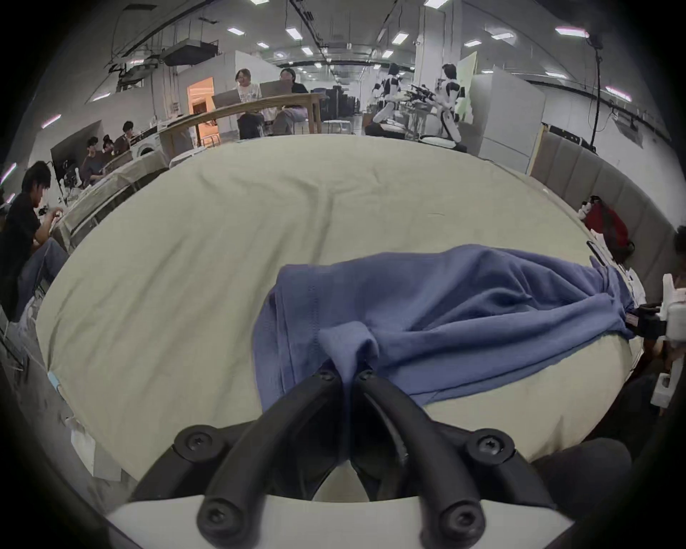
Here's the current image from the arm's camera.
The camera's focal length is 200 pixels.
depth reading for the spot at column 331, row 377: 3.5 inches
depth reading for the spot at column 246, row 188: 12.9 inches
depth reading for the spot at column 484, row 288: 5.8 inches
